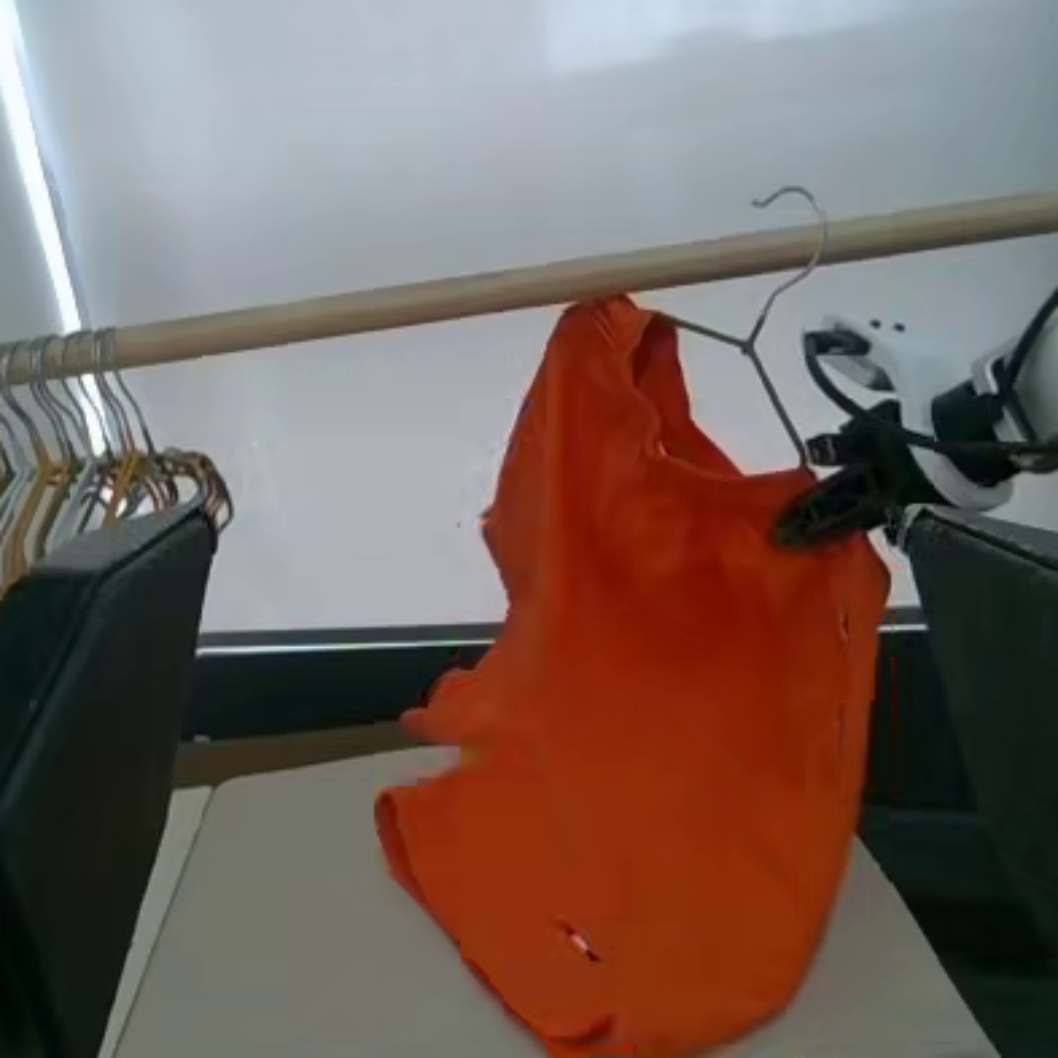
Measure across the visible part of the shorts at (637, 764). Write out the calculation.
Actual span ~ 28.9 cm
Edge pixels: (535, 1036), (746, 474)
Span in the image = sqrt((746 - 535)**2 + (1036 - 474)**2) = 600 px
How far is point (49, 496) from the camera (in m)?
0.728
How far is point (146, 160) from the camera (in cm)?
109.7
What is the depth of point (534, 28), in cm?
99.6
